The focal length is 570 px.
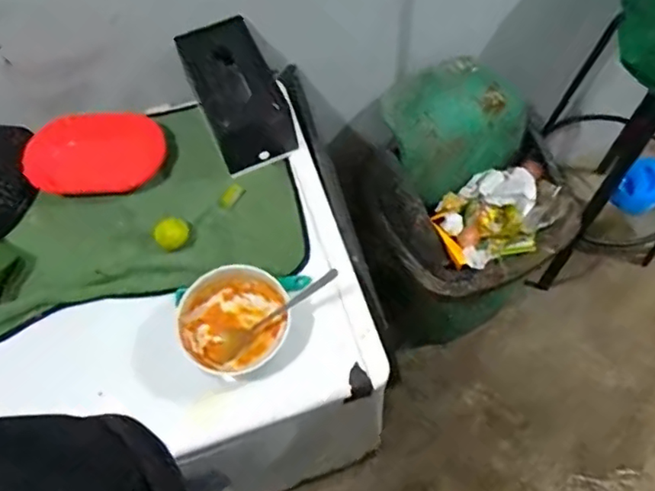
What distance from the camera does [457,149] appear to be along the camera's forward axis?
41.41 inches

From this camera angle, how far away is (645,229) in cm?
139.1

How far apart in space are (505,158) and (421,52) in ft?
0.837

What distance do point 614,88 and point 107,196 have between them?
4.027ft

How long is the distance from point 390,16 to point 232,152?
374mm

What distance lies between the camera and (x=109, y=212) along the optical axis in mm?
785

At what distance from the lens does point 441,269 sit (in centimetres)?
107.6

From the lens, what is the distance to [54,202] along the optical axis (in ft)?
2.617

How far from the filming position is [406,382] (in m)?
1.442

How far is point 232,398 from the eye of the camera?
26.93 inches

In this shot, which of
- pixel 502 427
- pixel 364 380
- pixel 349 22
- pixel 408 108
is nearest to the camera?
pixel 364 380

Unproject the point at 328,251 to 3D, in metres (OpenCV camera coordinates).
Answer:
(0.001, 0.008, 0.805)

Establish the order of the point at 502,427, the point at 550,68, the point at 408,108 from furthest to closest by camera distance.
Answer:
the point at 550,68, the point at 502,427, the point at 408,108

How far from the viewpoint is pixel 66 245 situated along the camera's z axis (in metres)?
0.773

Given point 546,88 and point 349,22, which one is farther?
point 546,88

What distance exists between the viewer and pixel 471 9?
1.042 meters

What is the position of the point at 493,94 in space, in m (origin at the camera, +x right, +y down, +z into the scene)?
(0.295, -0.268, 1.003)

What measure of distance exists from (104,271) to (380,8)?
0.592 metres

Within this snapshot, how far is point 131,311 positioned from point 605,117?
4.165 feet

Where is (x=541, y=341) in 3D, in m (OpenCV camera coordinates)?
(0.600, 0.269, 1.587)

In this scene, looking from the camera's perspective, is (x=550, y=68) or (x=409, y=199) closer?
(x=409, y=199)

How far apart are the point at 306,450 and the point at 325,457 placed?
0.049 metres

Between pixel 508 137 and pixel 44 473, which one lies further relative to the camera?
pixel 508 137
